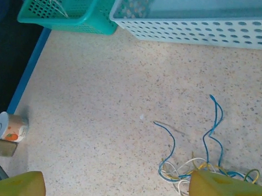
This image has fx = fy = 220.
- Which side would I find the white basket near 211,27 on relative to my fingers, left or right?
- right
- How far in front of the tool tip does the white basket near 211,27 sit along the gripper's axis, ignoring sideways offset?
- 8.9in
